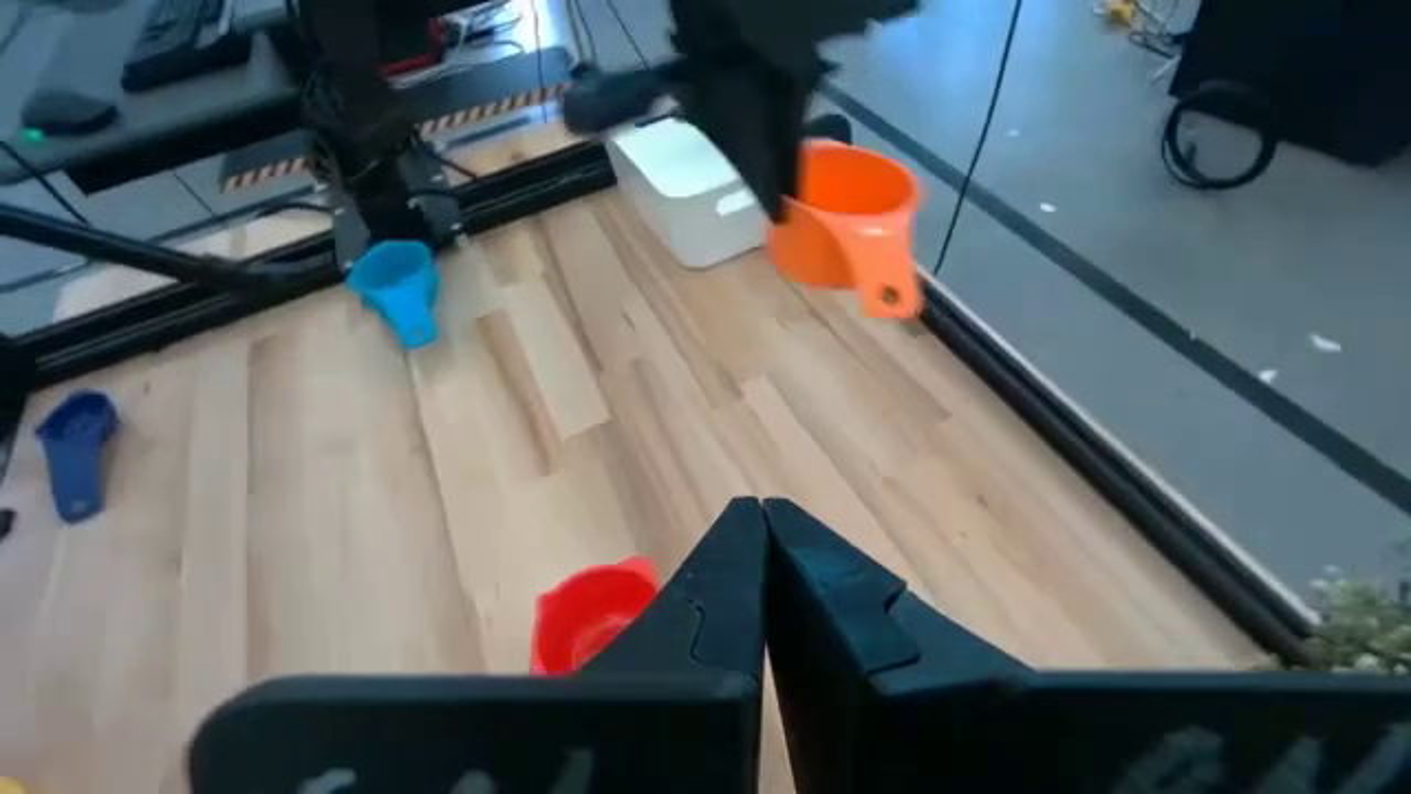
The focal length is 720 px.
Question: Scanning the photo from top to bottom, do you reach the orange cup located at [841, 241] after the red cup located at [589, 607]?
Answer: no

Question: In a mirrored, selfie-style preview of this shot, which way from the orange cup located at [841, 241] is the blue cup located at [393, 276]: left or right?
Answer: right

Question: Towing the blue cup located at [393, 276] and the red cup located at [589, 607] away from the lens together, is the blue cup located at [393, 276] the trailing one?
Answer: no

Question: If a portrait-mode effect kept the foreground crisp and blurred the background, which of the red cup located at [589, 607] or the blue cup located at [393, 276] would end up sharper?
Answer: the red cup

Question: To crop away whatever lies beyond the red cup located at [589, 607], on the side opposite the orange cup located at [841, 241], which edge of the image would you trim, left or right?
Answer: left

Question: If a horizontal line sweeps down the photo from its top edge, which would it touch first, the blue cup located at [393, 276] or the red cup located at [589, 607]?
Answer: the blue cup

